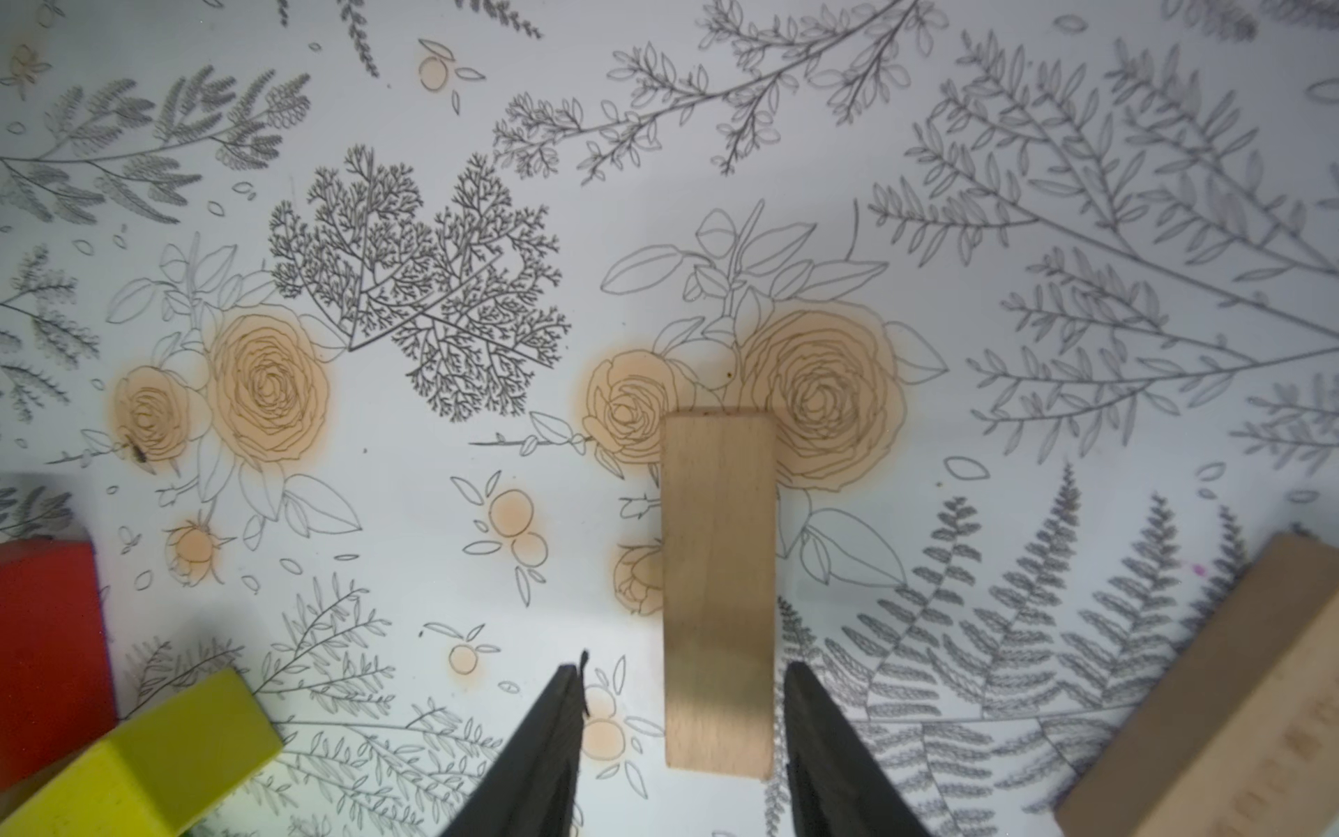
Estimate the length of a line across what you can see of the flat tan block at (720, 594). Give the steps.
Actual size ≈ 2.5 cm
Edges: (662, 594), (775, 594)
Size in pixels = 775 - 662 = 113 px
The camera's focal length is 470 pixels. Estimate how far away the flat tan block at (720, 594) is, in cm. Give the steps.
Distance from the camera = focal length × actual size / size in pixels = 470 × 2.5 / 113 = 10.4 cm
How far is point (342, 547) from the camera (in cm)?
13.4
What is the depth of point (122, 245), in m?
0.136
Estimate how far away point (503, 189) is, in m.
0.116
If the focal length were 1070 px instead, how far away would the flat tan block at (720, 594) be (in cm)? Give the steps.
Distance from the camera = focal length × actual size / size in pixels = 1070 × 2.5 / 113 = 23.7 cm
